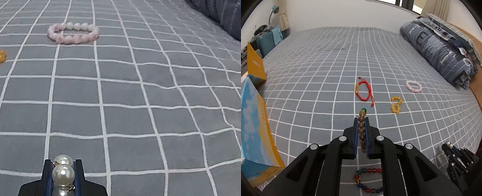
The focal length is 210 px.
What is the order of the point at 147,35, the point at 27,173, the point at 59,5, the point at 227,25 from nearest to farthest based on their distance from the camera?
the point at 27,173 → the point at 147,35 → the point at 59,5 → the point at 227,25

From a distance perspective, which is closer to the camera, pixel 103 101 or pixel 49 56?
pixel 103 101

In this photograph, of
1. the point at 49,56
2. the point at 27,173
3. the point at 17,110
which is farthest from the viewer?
the point at 49,56

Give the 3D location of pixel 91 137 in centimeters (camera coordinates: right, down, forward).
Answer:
(-2.4, 3.4, 17.7)

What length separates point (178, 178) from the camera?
6.53 inches

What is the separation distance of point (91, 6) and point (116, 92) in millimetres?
283

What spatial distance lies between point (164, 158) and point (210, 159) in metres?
0.051

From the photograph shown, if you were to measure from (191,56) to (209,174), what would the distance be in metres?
0.190

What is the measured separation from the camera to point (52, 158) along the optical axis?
0.155 metres

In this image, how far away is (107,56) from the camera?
26.9cm

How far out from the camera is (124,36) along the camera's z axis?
1.060 feet

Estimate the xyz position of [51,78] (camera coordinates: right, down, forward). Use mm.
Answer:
(-73, -22, 219)

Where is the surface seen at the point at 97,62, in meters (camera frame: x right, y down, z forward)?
(-0.027, -0.043, 0.256)

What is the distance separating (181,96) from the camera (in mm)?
242

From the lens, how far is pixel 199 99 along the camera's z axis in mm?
244

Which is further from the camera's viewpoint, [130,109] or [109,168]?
[130,109]

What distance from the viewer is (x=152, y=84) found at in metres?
0.247

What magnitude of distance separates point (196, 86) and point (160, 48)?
0.278 feet

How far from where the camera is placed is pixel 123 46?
0.295m

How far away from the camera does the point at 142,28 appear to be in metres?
0.363

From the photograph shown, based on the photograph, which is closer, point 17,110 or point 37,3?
point 17,110

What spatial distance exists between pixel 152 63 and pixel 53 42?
138mm

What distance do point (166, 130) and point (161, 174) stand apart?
0.047 metres
